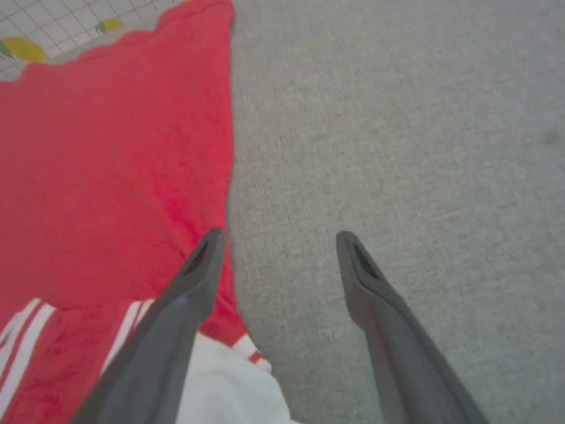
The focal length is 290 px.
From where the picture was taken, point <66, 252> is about 16.3 cm away.
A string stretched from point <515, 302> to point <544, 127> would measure 9.1 cm.
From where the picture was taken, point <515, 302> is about 11.8 cm away.
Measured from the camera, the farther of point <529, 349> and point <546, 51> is point <546, 51>.
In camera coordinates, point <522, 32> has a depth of 17.4 cm.
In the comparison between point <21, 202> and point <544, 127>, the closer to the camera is point <544, 127>.
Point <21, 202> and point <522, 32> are 34.7 cm apart.
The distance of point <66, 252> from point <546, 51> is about 30.3 cm.
